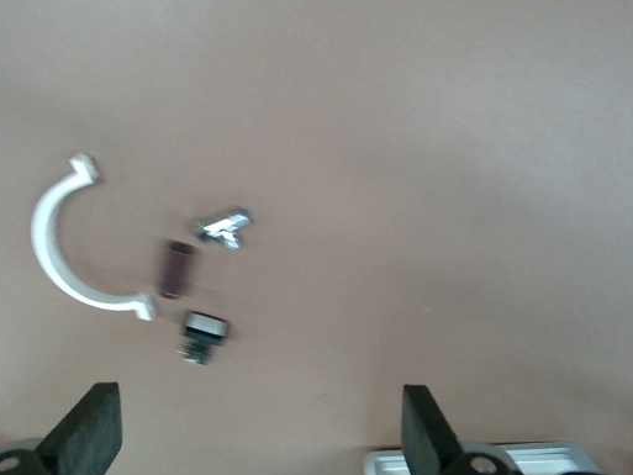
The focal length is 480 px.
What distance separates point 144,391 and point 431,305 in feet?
1.248

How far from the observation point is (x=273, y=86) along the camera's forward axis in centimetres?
49.5

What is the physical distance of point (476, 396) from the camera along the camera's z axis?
2.105 feet

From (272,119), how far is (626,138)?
1.270 feet

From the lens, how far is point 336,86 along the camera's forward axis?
498 mm

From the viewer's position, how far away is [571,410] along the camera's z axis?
0.658m

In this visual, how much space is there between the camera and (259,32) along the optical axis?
0.476 metres

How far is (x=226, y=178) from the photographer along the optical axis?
0.524 meters

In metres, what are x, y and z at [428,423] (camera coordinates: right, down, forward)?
(0.029, 0.048, 0.126)

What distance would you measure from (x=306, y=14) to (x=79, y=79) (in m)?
0.244

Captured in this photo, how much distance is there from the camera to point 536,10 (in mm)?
485

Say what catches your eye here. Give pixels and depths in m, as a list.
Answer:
- dark stubby cylinder (177, 269): 0.535 m
- white curved clamp (45, 231): 0.517 m

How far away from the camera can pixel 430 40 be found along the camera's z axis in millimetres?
489

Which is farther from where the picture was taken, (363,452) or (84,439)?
(363,452)

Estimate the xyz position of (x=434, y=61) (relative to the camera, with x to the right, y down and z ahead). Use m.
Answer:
(0.121, -0.182, 0.495)

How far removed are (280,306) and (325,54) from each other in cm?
29.0

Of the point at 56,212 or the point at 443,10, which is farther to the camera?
the point at 56,212

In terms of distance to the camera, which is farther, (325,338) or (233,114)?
(325,338)
